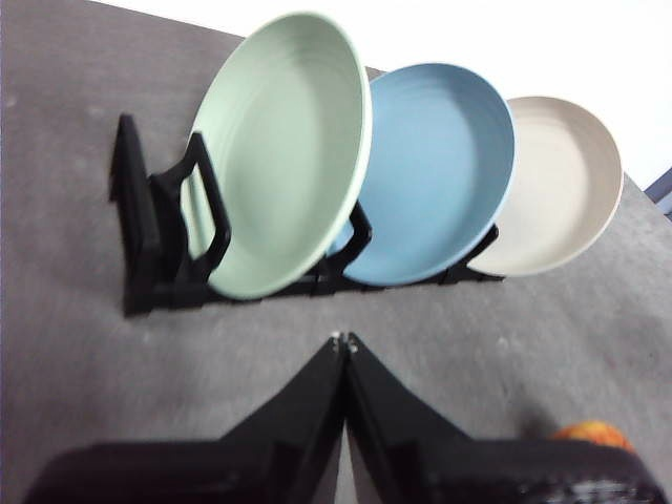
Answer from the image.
The estimated depth of the green plate at [281, 152] from the camera is 0.374 metres.
The estimated depth of the spot at pixel [649, 329] from the camera is 0.630 metres.
Along the camera's viewing axis, the spot at pixel [624, 454] is 0.056 metres out.
Looking at the spot at pixel [303, 141] and the spot at pixel [357, 296], the camera sits closer to the spot at pixel [303, 141].
Between the spot at pixel [233, 43] and the spot at pixel [257, 252], the more distant from the lens is the spot at pixel [233, 43].
